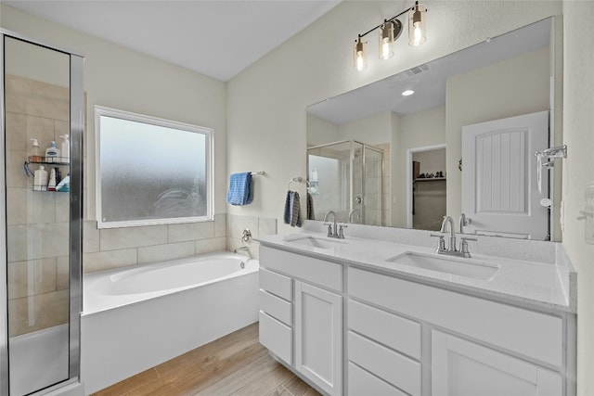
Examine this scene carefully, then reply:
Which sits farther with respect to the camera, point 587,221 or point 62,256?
point 62,256

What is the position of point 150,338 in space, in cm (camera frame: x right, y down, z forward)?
(-106, 101, 187)

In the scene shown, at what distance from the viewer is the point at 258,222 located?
287 centimetres

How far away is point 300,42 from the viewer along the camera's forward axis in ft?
7.76

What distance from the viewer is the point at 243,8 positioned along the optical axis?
2070 millimetres

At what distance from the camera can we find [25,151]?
159 cm

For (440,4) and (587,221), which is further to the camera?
(440,4)

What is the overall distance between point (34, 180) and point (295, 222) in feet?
5.92

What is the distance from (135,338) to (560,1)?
3046 mm

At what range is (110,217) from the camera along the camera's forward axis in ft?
8.34

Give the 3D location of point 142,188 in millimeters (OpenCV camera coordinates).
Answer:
(-1646, -99, 2756)

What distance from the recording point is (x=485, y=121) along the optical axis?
1.36 m

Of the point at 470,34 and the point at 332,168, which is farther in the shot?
the point at 332,168

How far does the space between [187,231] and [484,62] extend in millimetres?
3025

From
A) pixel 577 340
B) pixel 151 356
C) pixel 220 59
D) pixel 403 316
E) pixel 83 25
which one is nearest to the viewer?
pixel 577 340

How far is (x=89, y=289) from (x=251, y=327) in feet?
4.49

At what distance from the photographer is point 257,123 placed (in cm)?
285

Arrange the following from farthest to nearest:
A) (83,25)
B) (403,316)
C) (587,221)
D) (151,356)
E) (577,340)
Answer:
1. (83,25)
2. (151,356)
3. (403,316)
4. (577,340)
5. (587,221)

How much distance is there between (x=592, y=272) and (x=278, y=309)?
1.56 m

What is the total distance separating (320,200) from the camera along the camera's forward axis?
2260 millimetres

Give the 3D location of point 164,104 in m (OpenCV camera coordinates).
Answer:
(-1.45, -1.03, 2.84)

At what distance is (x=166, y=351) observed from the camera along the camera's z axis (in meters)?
1.94

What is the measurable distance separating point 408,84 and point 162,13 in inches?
79.3
